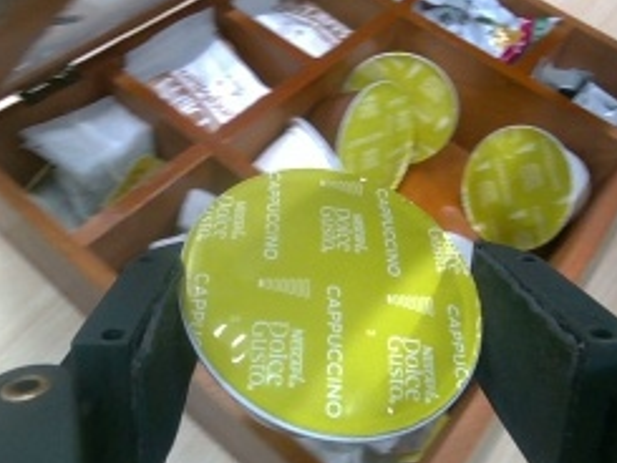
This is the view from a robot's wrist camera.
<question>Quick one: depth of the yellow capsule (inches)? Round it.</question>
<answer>Roughly 3 inches</answer>
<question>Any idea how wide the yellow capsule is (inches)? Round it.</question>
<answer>Roughly 2 inches</answer>
